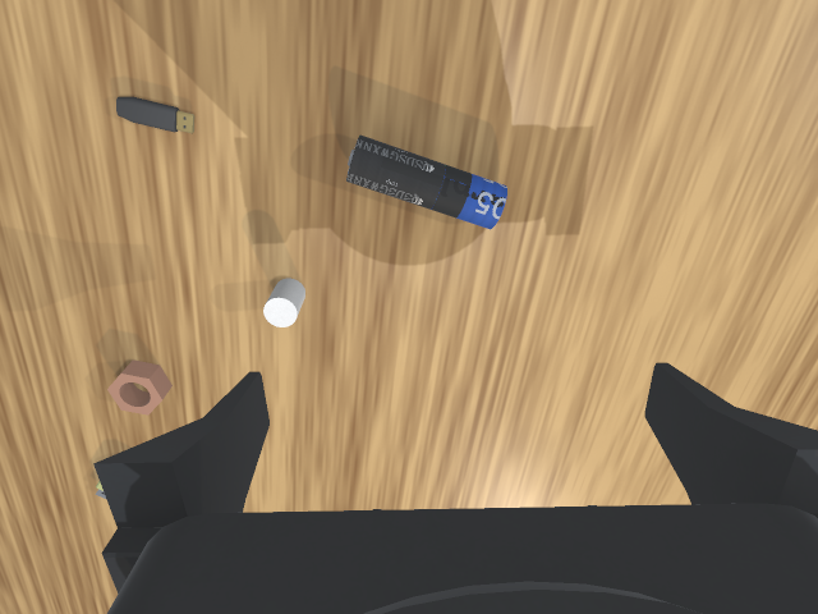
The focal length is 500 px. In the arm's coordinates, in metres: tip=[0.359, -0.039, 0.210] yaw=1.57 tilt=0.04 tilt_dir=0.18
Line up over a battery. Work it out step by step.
Battery: pixel (426, 182)
Spot straight below the gripper: (432, 233)
Gap right in the picture ~ -0.004 m
Gap up in the picture ~ 0.030 m
Picture right, in the arm's axes = (cos(yaw), sin(yaw)) = (cos(1.57), sin(1.57)) = (0.001, 1.000)
Picture up, in the arm's axes = (-sin(yaw), cos(yaw)) = (-1.000, 0.001)
Move = gap right * picture right + gap up * picture up = -0.004 * (0.001, 1.000) + 0.030 * (-1.000, 0.001) = (-0.030, -0.004) m
New position = tip + move = (0.359, -0.039) + (-0.030, -0.004) = (0.329, -0.043) m
Length of the move = sqrt((-0.030)**2 + (-0.004)**2) = 0.030 m
Lined up before the move (within 0.02 m)? 0.030 >= 0.02, so no
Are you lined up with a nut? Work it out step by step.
Nut: pixel (136, 395)
Spot straight below the gripper: (432, 233)
Gap right in the picture ~ -0.171 m
Gap up in the picture ~ -0.089 m
Picture right, in the arm's axes = (cos(yaw), sin(yaw)) = (cos(1.57), sin(1.57)) = (0.001, 1.000)
Picture up, in the arm's axes = (-sin(yaw), cos(yaw)) = (-1.000, 0.001)
Move = gap right * picture right + gap up * picture up = -0.171 * (0.001, 1.000) + (-0.089) * (-1.000, 0.001) = (0.089, -0.171) m
New position = tip + move = (0.359, -0.039) + (0.089, -0.171) = (0.448, -0.210) m
Length of the move = sqrt(0.089**2 + (-0.171)**2) = 0.193 m
Lined up (within 0.02 m)? 0.193 >= 0.02, so no
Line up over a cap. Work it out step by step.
Cap: pixel (284, 303)
Spot straight below the gripper: (432, 233)
Gap right in the picture ~ -0.073 m
Gap up in the picture ~ -0.025 m
Picture right, in the arm's axes = (cos(yaw), sin(yaw)) = (cos(1.57), sin(1.57)) = (0.001, 1.000)
Picture up, in the arm's axes = (-sin(yaw), cos(yaw)) = (-1.000, 0.001)
Move = gap right * picture right + gap up * picture up = -0.073 * (0.001, 1.000) + (-0.025) * (-1.000, 0.001) = (0.025, -0.073) m
New position = tip + move = (0.359, -0.039) + (0.025, -0.073) = (0.384, -0.112) m
Length of the move = sqrt(0.025**2 + (-0.073)**2) = 0.077 m
Lined up before the move (within 0.02 m)? 0.077 >= 0.02, so no
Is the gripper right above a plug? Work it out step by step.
Plug: pixel (155, 114)
Spot straight below the gripper: (432, 233)
Gap right in the picture ~ -0.120 m
Gap up in the picture ~ 0.060 m
Picture right, in the arm's axes = (cos(yaw), sin(yaw)) = (cos(1.57), sin(1.57)) = (0.001, 1.000)
Picture up, in the arm's axes = (-sin(yaw), cos(yaw)) = (-1.000, 0.001)
Move = gap right * picture right + gap up * picture up = -0.120 * (0.001, 1.000) + 0.060 * (-1.000, 0.001) = (-0.060, -0.120) m
New position = tip + move = (0.359, -0.039) + (-0.060, -0.120) = (0.299, -0.159) m
Length of the move = sqrt((-0.060)**2 + (-0.120)**2) = 0.134 m
Lined up (within 0.02 m)? 0.134 >= 0.02, so no
